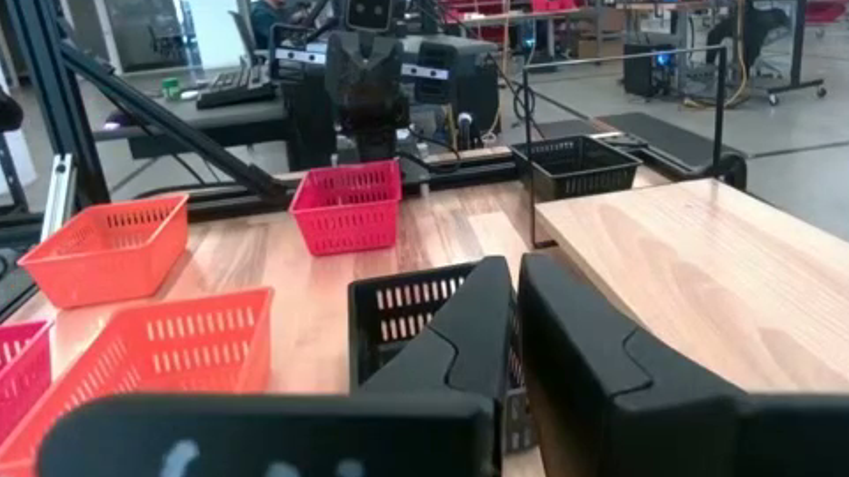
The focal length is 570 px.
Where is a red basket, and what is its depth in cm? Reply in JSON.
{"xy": [359, 214], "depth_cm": 62.7}
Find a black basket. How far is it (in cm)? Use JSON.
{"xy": [399, 301], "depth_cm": 43.4}
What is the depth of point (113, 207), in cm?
66.8
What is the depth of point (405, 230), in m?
0.683
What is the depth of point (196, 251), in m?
0.673
